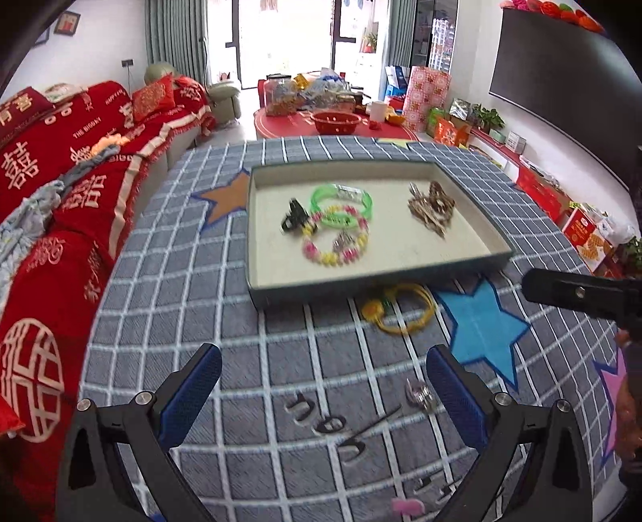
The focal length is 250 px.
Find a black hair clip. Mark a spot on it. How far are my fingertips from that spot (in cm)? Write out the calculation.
Where the fingertips would meet: pixel (323, 339), depth ≈ 13.1 cm
Black hair clip: pixel (297, 218), depth ≈ 25.1 cm
Forward = object depth - fingertip depth = 25.1 - 13.1 = 12.0 cm
Right of the fingertips ≈ -2.7 cm
Down from the fingertips ≈ -9.3 cm
Total distance = √(forward² + right² + down²) = √(12.0² + (-2.7)² + (-9.3)²) = 15.4 cm
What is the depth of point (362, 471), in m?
0.128
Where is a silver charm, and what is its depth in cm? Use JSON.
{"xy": [420, 396], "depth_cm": 16.3}
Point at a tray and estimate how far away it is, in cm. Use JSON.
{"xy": [404, 251], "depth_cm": 25.6}
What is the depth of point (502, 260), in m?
0.230
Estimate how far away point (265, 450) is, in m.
0.136
